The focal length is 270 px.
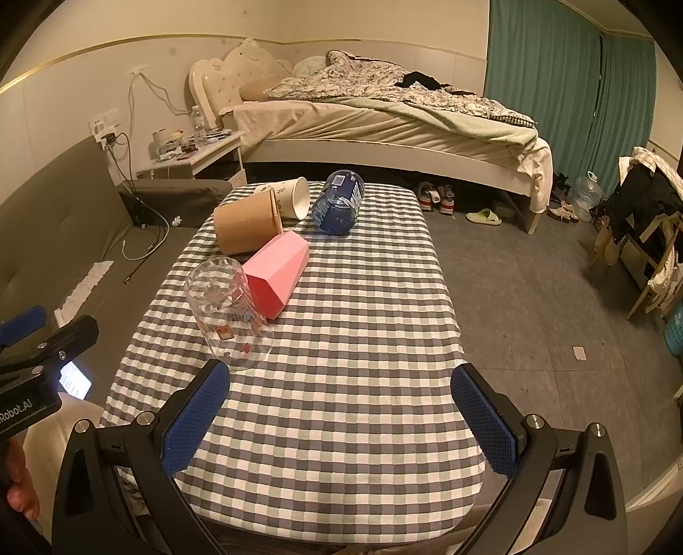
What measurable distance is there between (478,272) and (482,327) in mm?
328

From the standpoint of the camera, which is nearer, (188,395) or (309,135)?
(188,395)

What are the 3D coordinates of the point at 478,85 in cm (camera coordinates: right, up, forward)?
(142.1, 202.3, 195.4)

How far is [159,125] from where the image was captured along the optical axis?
3.251 ft

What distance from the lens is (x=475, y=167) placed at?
1.225 metres

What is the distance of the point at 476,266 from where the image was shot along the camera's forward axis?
45.71 inches

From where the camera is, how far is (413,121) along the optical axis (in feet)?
3.799

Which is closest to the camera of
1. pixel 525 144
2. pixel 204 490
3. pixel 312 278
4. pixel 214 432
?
pixel 204 490

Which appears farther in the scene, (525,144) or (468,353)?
(525,144)

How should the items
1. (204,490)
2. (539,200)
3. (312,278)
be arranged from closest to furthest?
(204,490), (312,278), (539,200)

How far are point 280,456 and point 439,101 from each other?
1594mm

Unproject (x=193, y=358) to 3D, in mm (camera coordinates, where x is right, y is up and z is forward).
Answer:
(-160, -87, 246)

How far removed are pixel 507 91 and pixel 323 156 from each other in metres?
2.391

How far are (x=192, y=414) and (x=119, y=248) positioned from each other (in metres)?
1.026

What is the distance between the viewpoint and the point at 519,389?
703mm

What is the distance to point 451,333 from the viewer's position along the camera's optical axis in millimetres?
275

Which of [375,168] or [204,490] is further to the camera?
[375,168]

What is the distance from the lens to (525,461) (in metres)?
0.045

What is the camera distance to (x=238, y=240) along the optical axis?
33.4 cm

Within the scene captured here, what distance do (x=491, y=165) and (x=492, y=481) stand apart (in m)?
1.432

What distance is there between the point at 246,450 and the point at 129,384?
0.163 m

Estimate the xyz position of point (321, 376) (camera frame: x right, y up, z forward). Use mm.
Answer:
(-19, -95, 242)

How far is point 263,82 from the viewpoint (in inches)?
55.35
